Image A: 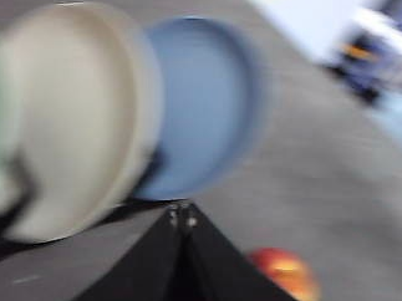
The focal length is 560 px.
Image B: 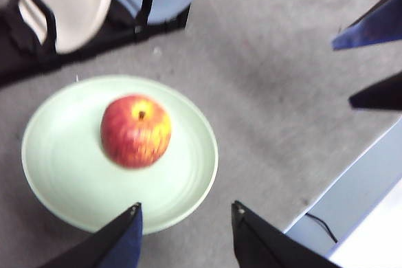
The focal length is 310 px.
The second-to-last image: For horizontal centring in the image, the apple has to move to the left.
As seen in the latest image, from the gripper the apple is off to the left.
